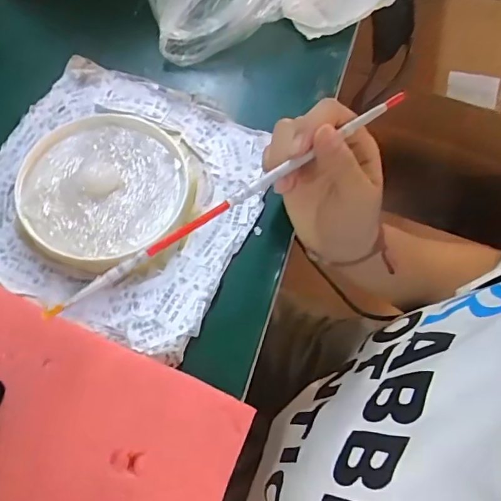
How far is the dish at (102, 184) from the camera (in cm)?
35.7
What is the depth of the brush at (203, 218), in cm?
28.7
